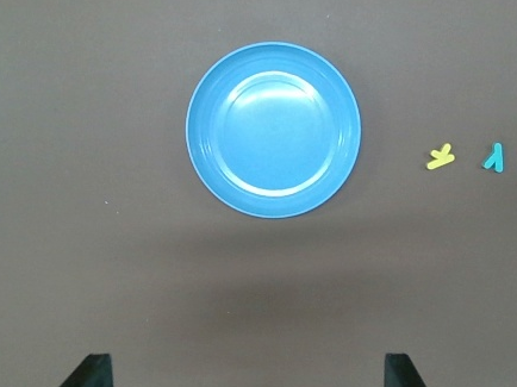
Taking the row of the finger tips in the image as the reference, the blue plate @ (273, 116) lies above it.
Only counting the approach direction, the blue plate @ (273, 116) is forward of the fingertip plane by 38.3 cm.
